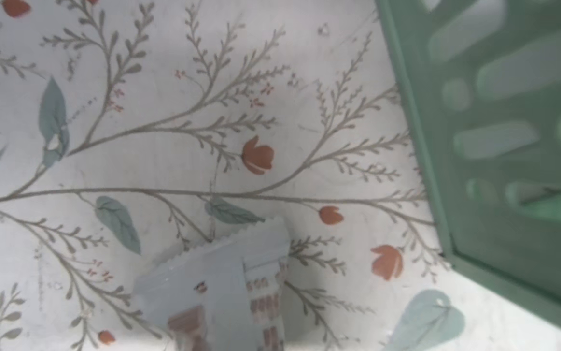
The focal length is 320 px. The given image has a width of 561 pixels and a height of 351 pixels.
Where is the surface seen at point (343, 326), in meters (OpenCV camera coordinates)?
(0.022, 0.050, 0.114)

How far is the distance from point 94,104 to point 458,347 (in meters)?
0.15

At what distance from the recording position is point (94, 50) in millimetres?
109

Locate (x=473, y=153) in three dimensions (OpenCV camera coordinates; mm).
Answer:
(48, -5, 88)

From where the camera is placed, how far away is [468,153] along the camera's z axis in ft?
0.29

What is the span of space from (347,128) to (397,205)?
30 millimetres

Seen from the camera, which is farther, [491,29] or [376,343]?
[376,343]

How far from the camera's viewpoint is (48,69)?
10.8 cm

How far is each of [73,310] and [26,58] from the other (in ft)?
0.28

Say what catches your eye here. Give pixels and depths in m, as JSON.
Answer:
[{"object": "mint file organiser", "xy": [535, 107], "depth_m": 0.066}, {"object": "silver packet", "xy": [224, 308], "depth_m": 0.089}]

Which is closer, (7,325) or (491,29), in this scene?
(491,29)

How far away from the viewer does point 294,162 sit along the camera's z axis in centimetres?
11.3

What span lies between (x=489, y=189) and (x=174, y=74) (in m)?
0.10

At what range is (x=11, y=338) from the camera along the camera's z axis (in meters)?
0.11

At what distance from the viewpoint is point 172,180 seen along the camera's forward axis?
4.36 inches

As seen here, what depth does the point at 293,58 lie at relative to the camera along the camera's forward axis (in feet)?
0.37

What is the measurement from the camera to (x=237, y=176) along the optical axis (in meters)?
0.11

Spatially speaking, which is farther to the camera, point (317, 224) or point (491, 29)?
point (317, 224)
